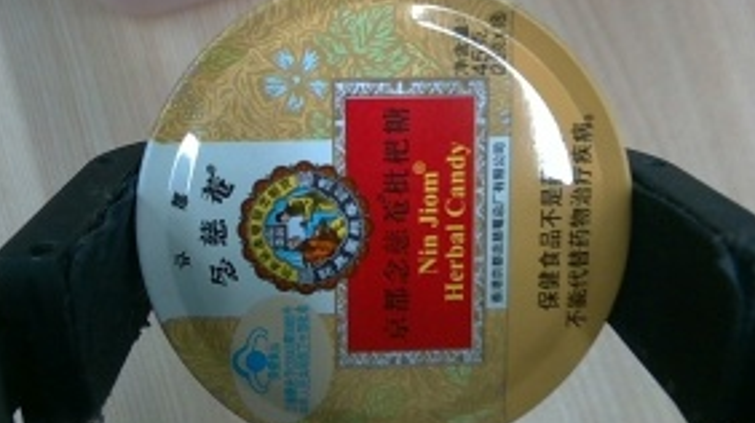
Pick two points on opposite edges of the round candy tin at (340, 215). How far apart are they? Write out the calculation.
Real size ≈ 6.8 cm
Opposite edges: (137, 215), (627, 215)
Size in pixels = 627 - 137 = 490 px
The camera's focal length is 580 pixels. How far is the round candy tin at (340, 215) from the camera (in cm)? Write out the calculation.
Distance from the camera = focal length * real size / size in pixels = 580 * 6.8 / 490 = 8.0 cm
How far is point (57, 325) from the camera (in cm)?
6.6
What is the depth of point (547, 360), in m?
0.081
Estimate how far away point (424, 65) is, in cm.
7.8
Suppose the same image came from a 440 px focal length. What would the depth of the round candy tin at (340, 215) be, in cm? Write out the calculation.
Distance from the camera = focal length * real size / size in pixels = 440 * 6.8 / 490 = 6.1 cm
